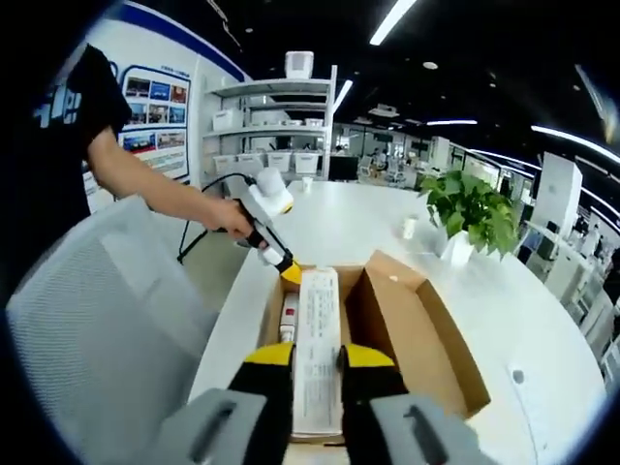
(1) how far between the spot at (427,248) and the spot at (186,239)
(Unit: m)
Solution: 2.15m.
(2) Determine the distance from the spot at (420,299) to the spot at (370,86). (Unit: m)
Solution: 4.76m.
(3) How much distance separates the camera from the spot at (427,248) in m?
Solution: 0.66m.
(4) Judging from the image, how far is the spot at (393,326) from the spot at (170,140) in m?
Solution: 2.11m.
